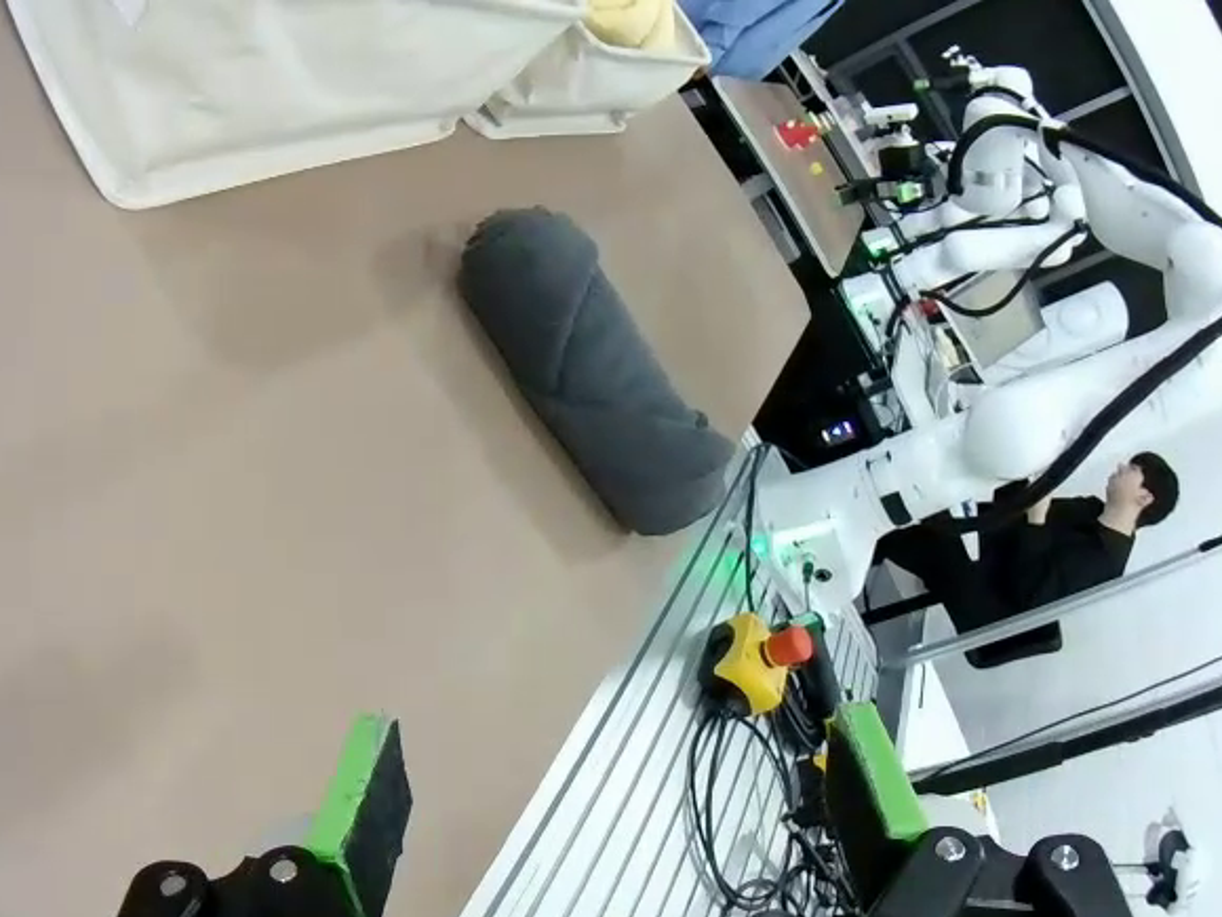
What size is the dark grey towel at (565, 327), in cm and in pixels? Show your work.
Physical size ≈ 20.8 cm
Edge pixels: (490, 217), (696, 520)
Size in the image = √((696 − 490)² + (520 − 217)²) = 366 px
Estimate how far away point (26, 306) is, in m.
0.220
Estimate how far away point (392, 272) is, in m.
0.389
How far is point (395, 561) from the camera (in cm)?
32.9
